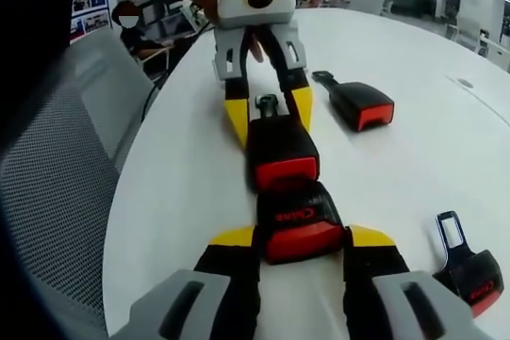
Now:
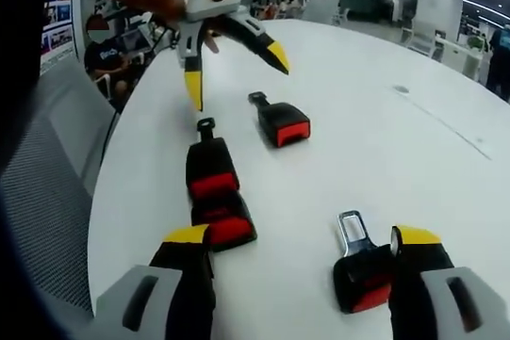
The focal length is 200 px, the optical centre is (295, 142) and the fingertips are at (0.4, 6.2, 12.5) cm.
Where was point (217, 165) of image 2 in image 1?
[293, 146]
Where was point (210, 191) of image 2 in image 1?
[284, 178]
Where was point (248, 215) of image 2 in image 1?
[338, 213]
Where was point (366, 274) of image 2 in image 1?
[473, 284]
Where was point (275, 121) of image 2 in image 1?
[355, 101]
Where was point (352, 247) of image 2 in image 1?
[451, 253]
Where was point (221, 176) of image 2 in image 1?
[299, 160]
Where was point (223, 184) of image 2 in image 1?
[302, 170]
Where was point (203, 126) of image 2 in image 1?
[262, 103]
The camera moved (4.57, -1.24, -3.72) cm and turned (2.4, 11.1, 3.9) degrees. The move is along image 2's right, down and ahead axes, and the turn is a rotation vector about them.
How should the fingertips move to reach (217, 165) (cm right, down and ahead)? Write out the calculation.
In image 1: (293, 146)
Lens distortion: too large to triangulate
Estimated depth ≈ 18.5 cm
Right of the camera ≈ -7.6 cm
Down from the camera ≈ 2.2 cm
From the fingertips = (right, down, depth) − fingertips = (-7.6, 2.2, 18.5) − (0.4, 6.2, 12.5) = (-8.0, -4.0, 6.0) cm
Between the fingers? no
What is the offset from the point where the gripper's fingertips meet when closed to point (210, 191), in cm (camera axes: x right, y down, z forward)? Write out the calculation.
In image 1: (284, 178)
Lens distortion: too large to triangulate
Estimated depth ≈ 17.1 cm
Right of the camera ≈ -7.9 cm
Down from the camera ≈ 4.6 cm
From the fingertips = (right, down, depth) − fingertips = (-7.9, 4.6, 17.1) − (0.4, 6.2, 12.5) = (-8.3, -1.6, 4.6) cm
Between the fingers? no
